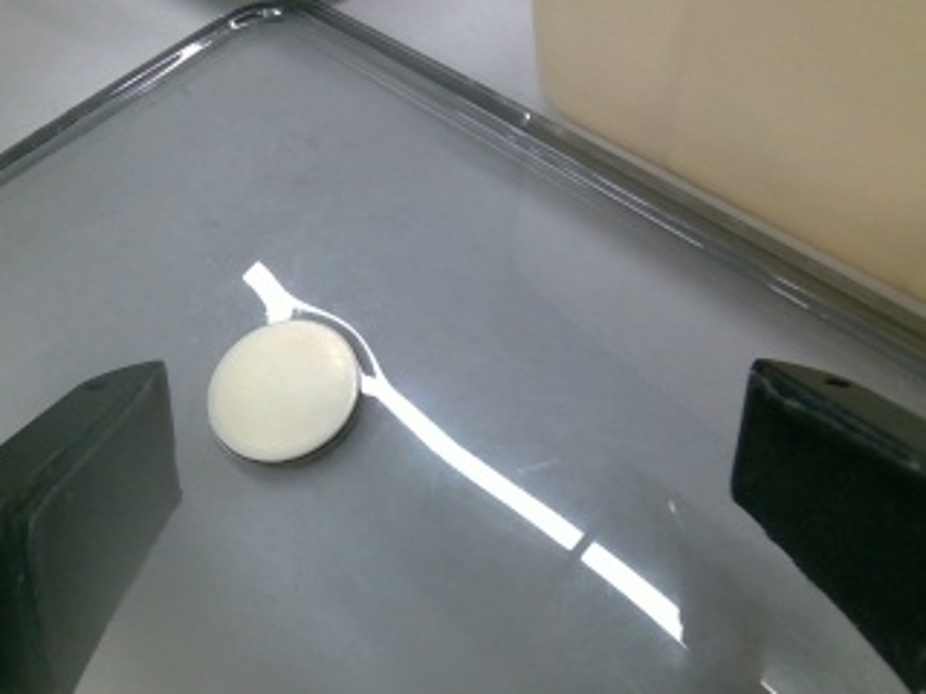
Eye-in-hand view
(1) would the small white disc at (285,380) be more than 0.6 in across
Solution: yes
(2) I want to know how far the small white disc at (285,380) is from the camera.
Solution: 14.2 cm
